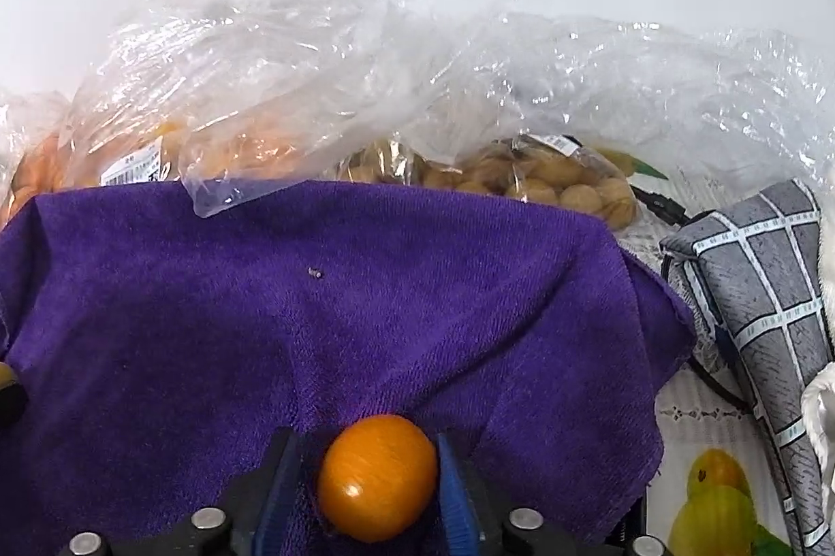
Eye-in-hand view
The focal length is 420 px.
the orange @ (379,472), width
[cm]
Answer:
3.0 cm
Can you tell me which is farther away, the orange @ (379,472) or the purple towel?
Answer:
The purple towel
